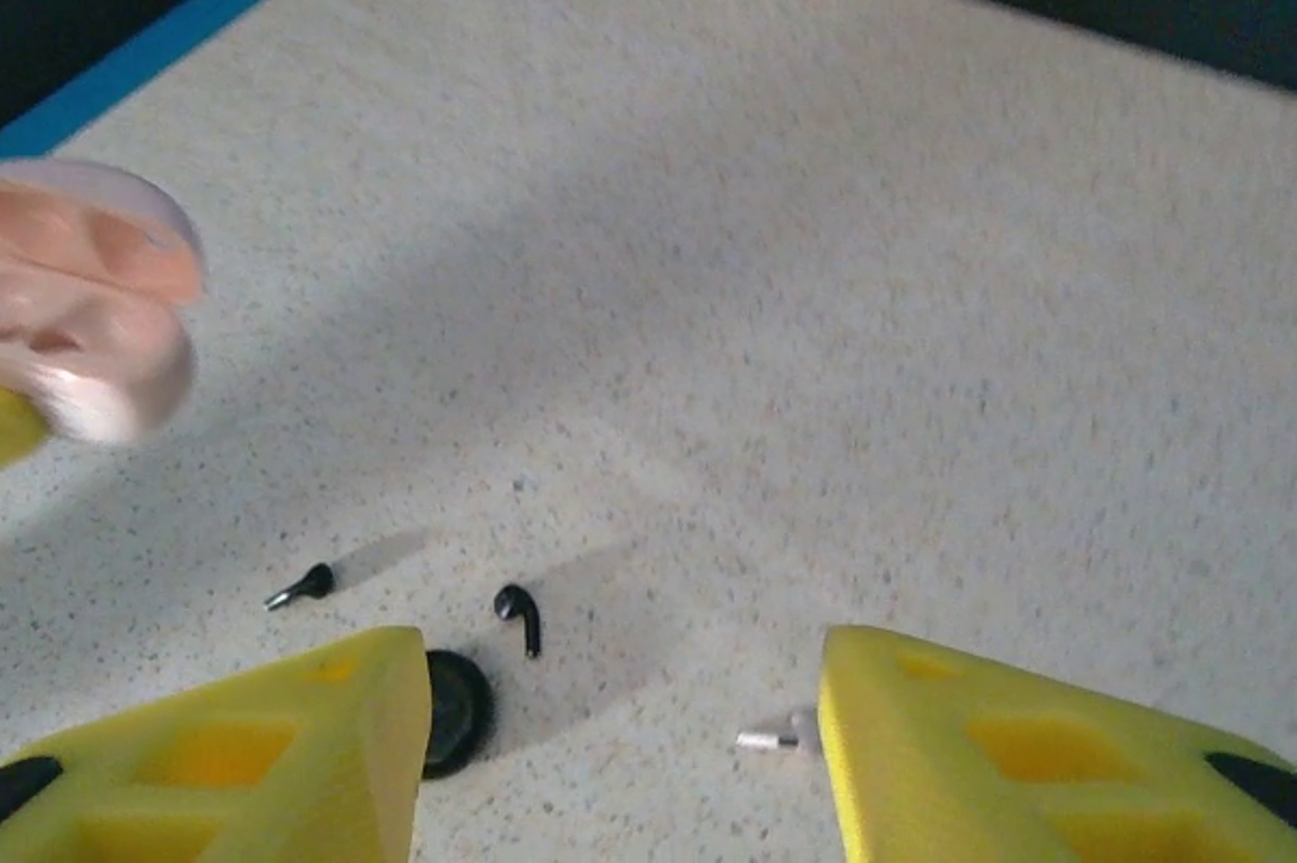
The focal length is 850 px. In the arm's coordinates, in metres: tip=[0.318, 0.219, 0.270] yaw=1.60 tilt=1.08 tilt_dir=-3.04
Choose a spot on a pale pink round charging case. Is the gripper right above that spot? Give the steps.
Pale pink round charging case: pixel (61, 313)
Going straight down, the gripper lands at: (718, 857)
Error right in the picture ~ -0.106 m
Error up in the picture ~ 0.071 m
Picture right, in the arm's axes = (cos(yaw), sin(yaw)) = (cos(1.60), sin(1.60)) = (-0.029, 1.000)
Picture up, in the arm's axes = (-sin(yaw), cos(yaw)) = (-1.000, -0.029)
Move = error right * picture right + error up * picture up = -0.106 * (-0.029, 1.000) + 0.071 * (-1.000, -0.029) = (-0.068, -0.108) m
Goal = tip + move = (0.318, 0.219) + (-0.068, -0.108) = (0.250, 0.111) m
Distance to move = sqrt((-0.068)**2 + (-0.108)**2) = 0.128 m
Lined up (within 0.02 m)? 0.128 >= 0.02, so no
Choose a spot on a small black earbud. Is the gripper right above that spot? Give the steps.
Small black earbud: pixel (512, 603)
Going straight down, the gripper lands at: (718, 857)
Error right in the picture ~ -0.079 m
Error up in the picture ~ 0.094 m
Picture right, in the arm's axes = (cos(yaw), sin(yaw)) = (cos(1.60), sin(1.60)) = (-0.029, 1.000)
Picture up, in the arm's axes = (-sin(yaw), cos(yaw)) = (-1.000, -0.029)
Move = error right * picture right + error up * picture up = -0.079 * (-0.029, 1.000) + 0.094 * (-1.000, -0.029) = (-0.092, -0.082) m
Goal = tip + move = (0.318, 0.219) + (-0.092, -0.082) = (0.226, 0.137) m
Distance to move = sqrt((-0.092)**2 + (-0.082)**2) = 0.123 m
Lined up (within 0.02 m)? 0.123 >= 0.02, so no
